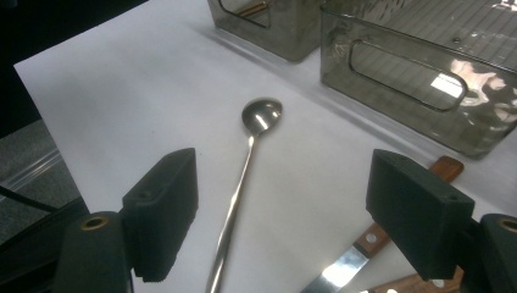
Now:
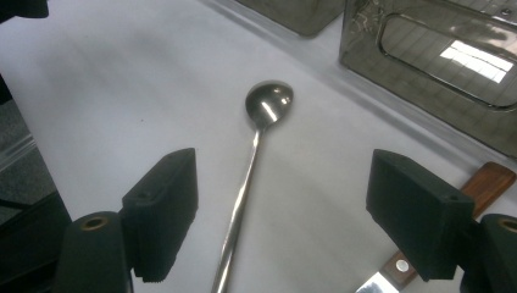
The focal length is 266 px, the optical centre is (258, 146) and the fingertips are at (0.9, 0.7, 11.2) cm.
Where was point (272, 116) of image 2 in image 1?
[263, 125]
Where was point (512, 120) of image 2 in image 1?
[462, 122]
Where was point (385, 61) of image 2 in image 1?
[358, 79]
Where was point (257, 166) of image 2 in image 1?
[251, 166]
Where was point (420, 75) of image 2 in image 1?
[387, 89]
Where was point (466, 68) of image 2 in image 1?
[425, 84]
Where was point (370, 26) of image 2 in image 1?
[342, 51]
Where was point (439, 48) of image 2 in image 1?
[402, 68]
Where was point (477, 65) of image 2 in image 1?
[433, 81]
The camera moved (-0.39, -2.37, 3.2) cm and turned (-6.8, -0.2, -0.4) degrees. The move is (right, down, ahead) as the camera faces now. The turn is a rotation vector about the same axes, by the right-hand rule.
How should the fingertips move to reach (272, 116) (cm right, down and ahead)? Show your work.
Match in image 1: (263, 125)
Lens distortion: small
Corrected for the turn = (263, 125) rotated by (6.8, 0.2, 0.4) degrees = (264, 93)
Shift in y = 93 − 116 = -23 px
Pixels from centre = 93 − 146 = -53 px
Depth = (focal length × move down − pixels from centre × move ahead) / shift = (266 × (-2.37) − (-53) × 3.2) / (-23) = (-630.42 − (-169.6)) / (-23) = -460.82 / (-23) = 20.0 cm
Right of the camera = (x − centre x) × depth / focal length = (272 − 258) × 20.0 / 266 = 1.1 cm
Down from the camera = (y − centre y) × depth / focal length = (116 − 146) × 20.0 / 266 = -2.3 cm
Offset = (right, down, depth) − fingertips = (1.1, -2.3, 20.0) − (0.9, 0.7, 11.2) = (0.2, -3.0, 8.8) cm
Is that point where the fingertips would close? no
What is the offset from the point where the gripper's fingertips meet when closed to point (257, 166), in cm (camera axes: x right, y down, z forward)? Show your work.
Match in image 1: (251, 166)
Lens distortion: small
Corrected for the turn = (251, 166) rotated by (6.8, 0.2, 0.4) degrees = (252, 134)
Shift in y = 134 − 166 = -32 px
Pixels from centre = 134 − 146 = -12 px
Depth = (focal length × move down − pixels from centre × move ahead) / shift = (266 × (-2.37) − (-12) × 3.2) / (-32) = (-630.42 − (-38.4)) / (-32) = -592.02 / (-32) = 18.5 cm
Right of the camera = (x − centre x) × depth / focal length = (257 − 258) × 18.5 / 266 = -0.1 cm
Down from the camera = (y − centre y) × depth / focal length = (166 − 146) × 18.5 / 266 = 1.4 cm
Offset = (right, down, depth) − fingertips = (-0.1, 1.4, 18.5) − (0.9, 0.7, 11.2) = (-1.0, 0.7, 7.3) cm
Is that point where the fingertips would close? no
